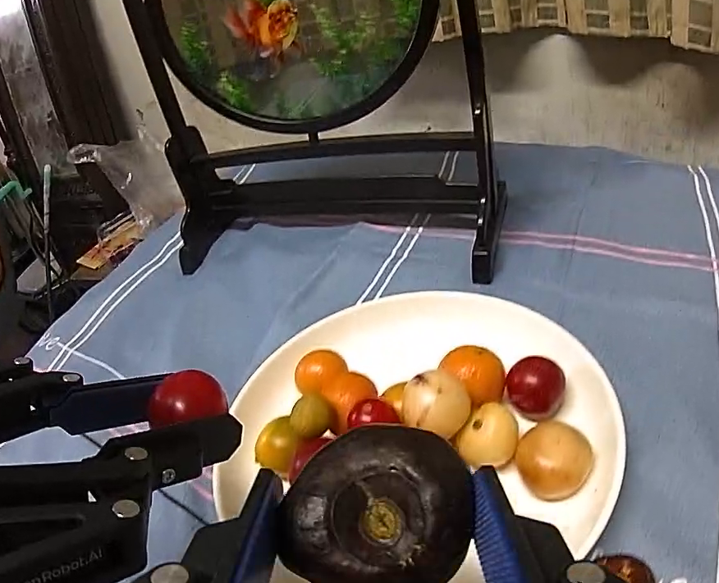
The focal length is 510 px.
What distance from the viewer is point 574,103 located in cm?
96.5

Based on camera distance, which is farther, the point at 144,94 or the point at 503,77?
the point at 144,94

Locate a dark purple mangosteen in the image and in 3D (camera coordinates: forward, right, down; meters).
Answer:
(375,523), at (0.103, 0.003, 0.051)

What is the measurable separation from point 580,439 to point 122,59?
1691mm

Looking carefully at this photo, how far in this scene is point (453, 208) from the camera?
19.25 inches

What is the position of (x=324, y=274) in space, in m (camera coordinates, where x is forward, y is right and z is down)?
(0.490, -0.034, -0.017)

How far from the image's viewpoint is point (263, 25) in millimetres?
430

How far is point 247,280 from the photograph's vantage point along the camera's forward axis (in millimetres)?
513

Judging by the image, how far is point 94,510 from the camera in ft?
0.329

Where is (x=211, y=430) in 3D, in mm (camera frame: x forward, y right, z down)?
(161, -51, 46)

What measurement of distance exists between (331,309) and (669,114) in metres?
0.879

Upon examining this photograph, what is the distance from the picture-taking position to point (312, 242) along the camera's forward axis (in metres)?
0.545

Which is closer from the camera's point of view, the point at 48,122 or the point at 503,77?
the point at 503,77

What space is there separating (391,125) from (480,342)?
3.054ft

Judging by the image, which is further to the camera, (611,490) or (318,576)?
(611,490)

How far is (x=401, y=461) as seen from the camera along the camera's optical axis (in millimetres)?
109

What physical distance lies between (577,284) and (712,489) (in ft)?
0.684

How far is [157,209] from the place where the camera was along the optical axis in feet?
4.084
